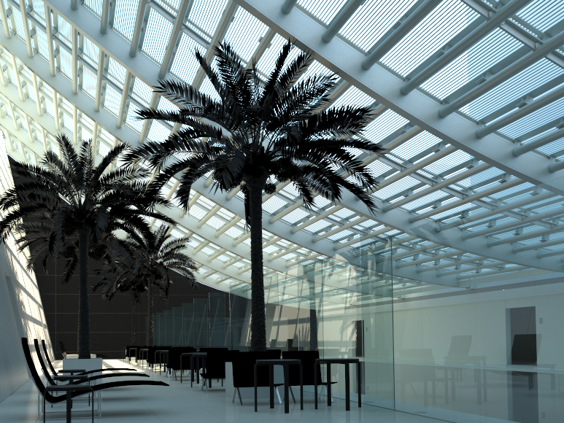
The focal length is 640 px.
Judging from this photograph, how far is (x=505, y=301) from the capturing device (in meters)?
7.13

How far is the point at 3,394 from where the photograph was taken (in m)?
11.5

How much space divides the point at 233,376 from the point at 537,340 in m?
5.62

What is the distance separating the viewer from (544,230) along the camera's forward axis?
666 centimetres

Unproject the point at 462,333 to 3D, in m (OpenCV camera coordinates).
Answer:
(2.24, 1.51, 7.82)

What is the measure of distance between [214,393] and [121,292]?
26.9 metres

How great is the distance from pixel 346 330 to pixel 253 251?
2638 mm

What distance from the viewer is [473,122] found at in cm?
1411

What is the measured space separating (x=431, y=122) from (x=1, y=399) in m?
10.1

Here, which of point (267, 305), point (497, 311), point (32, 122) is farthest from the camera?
point (32, 122)

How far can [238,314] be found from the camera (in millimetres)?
17494

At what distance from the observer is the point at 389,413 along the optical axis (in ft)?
29.3

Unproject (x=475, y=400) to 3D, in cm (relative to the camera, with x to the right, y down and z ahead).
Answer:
(232, 225, 745)

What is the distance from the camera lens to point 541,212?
22.1 feet

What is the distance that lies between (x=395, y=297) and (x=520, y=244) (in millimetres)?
2852

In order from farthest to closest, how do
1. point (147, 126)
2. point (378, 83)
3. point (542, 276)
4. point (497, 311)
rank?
point (147, 126) > point (378, 83) > point (497, 311) > point (542, 276)

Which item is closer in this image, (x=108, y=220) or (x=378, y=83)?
(x=378, y=83)

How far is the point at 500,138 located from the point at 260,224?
5600mm

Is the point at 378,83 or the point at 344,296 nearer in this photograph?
the point at 344,296

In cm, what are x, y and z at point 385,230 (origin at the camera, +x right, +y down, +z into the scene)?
(346, 65, 2164)

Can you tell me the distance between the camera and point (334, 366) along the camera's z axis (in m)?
11.5

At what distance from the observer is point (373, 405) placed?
9191 millimetres
